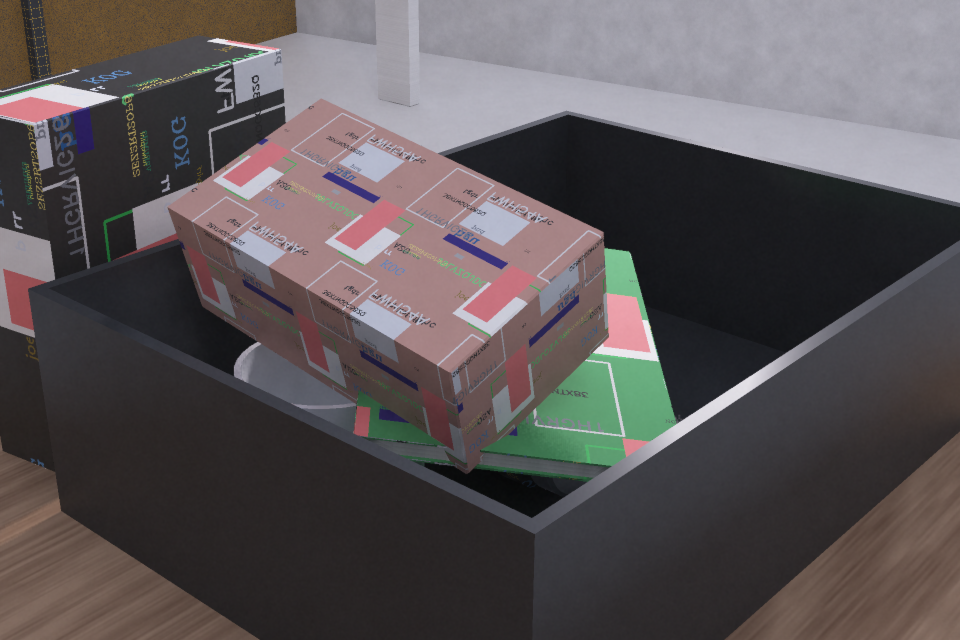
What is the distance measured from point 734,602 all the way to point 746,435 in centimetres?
8.3

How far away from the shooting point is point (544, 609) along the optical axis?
0.45 metres

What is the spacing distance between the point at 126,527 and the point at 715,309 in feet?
1.31

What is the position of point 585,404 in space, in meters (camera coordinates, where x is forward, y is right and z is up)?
(0.597, 0.047, -0.038)

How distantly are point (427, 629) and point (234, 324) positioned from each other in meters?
0.20

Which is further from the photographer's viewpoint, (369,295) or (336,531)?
(369,295)

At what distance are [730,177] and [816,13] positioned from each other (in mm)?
2851

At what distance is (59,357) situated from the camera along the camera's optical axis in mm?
613

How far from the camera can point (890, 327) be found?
0.62m

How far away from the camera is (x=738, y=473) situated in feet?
1.76

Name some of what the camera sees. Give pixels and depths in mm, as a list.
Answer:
- box [397, 275]: 551 mm

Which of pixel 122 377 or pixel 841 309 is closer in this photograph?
pixel 122 377

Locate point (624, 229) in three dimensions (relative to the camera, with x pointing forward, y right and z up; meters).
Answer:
(0.876, 0.095, 0.059)

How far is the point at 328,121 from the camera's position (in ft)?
2.07

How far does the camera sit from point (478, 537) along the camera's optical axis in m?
0.45

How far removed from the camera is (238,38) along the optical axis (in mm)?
4236

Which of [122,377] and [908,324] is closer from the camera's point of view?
[122,377]

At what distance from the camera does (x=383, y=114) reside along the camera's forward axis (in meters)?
3.57
